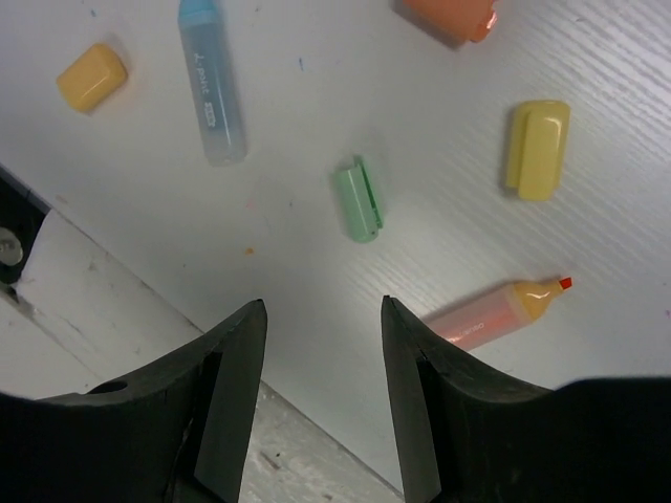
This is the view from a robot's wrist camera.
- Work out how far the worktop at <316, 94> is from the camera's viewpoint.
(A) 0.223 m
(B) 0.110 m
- A
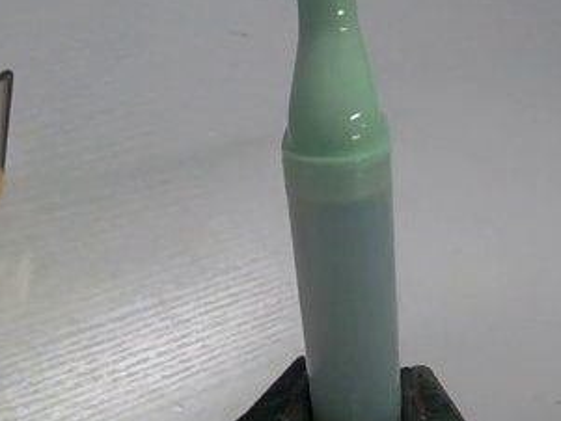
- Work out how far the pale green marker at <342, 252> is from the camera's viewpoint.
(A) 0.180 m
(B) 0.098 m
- B
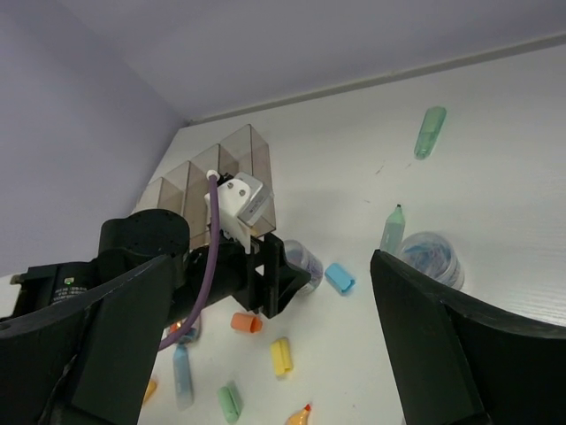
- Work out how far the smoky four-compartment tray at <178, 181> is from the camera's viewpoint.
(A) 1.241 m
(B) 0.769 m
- B
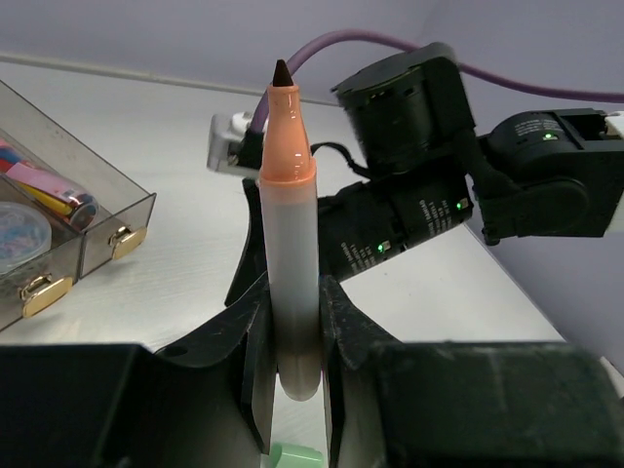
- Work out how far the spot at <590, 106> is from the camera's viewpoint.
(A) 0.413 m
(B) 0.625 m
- B
